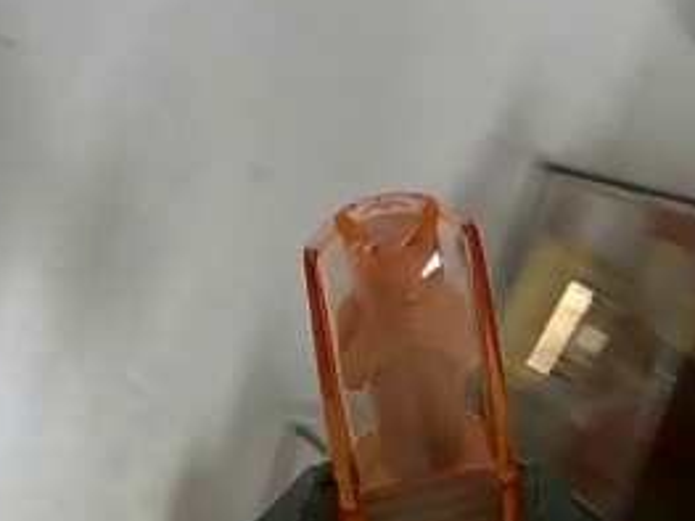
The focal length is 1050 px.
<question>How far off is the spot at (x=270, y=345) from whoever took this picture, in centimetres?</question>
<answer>26.6 cm</answer>
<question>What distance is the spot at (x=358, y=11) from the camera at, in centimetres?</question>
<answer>25.6 cm</answer>
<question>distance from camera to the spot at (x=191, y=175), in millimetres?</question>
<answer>246 mm</answer>
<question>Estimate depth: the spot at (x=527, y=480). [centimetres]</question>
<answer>13.3 cm</answer>
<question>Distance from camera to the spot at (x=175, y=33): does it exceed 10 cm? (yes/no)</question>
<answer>yes</answer>
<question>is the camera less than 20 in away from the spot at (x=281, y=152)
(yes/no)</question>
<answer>yes</answer>
